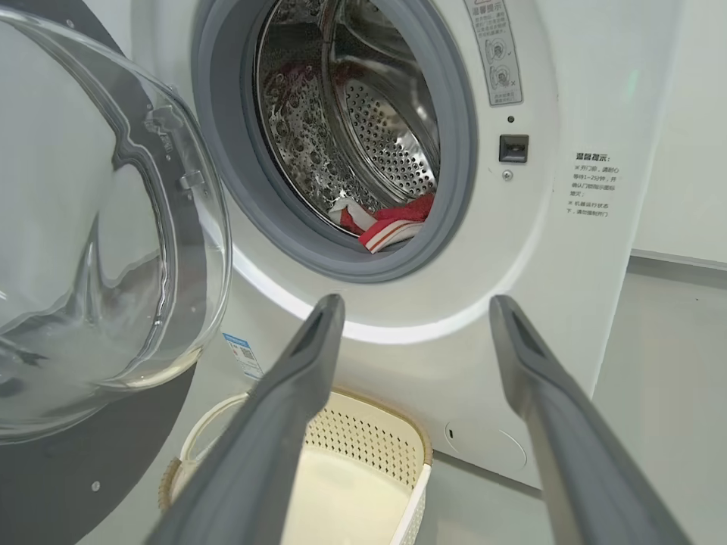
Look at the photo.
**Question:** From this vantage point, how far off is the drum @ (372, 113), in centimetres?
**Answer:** I'd estimate 76.1 cm.

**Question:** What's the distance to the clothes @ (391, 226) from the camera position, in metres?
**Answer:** Roughly 0.482 m from the viewpoint.

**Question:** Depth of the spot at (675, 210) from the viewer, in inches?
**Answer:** 28.9 in or so.

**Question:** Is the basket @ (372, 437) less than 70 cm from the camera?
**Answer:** Yes

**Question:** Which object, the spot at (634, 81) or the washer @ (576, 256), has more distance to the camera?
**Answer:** My answer is the washer @ (576, 256).

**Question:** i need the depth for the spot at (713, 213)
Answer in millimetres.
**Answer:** Looks like 698 mm.

